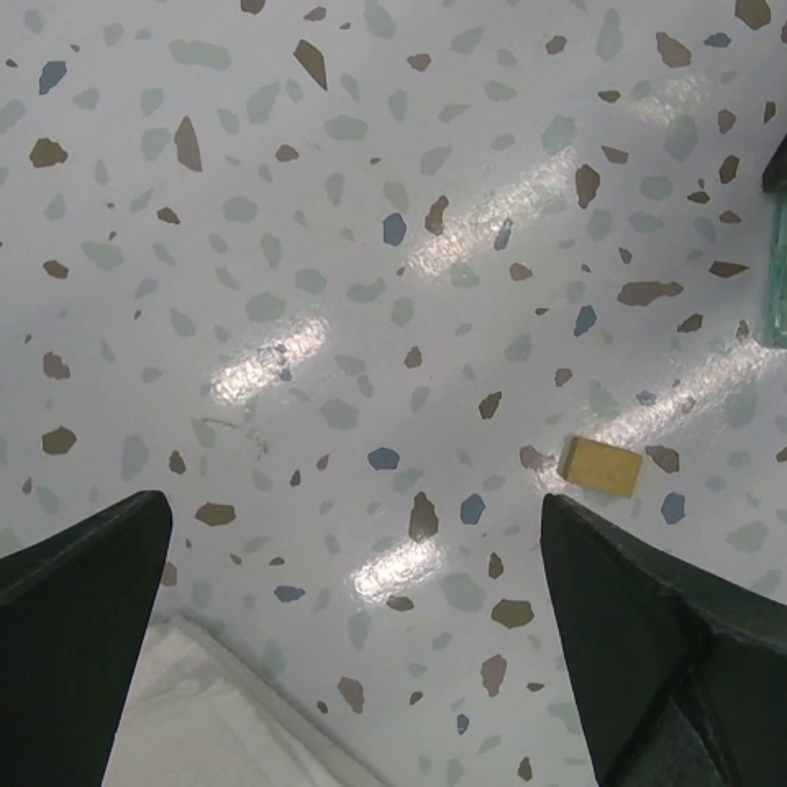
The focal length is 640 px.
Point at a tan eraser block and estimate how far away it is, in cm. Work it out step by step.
Pixel: (597, 466)
Opposite edges: (569, 458), (637, 477)
Apparent span = sqrt((637 - 569)^2 + (477 - 458)^2) = 71 px
True span ≈ 3.4 cm
Distance from the camera = focal length * true span / apparent span = 640 * 3.4 / 71 = 30.6 cm
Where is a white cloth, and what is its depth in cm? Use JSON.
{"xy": [204, 722], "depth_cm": 31.1}
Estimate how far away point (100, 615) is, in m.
0.111
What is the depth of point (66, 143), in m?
0.323
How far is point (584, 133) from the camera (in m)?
0.309
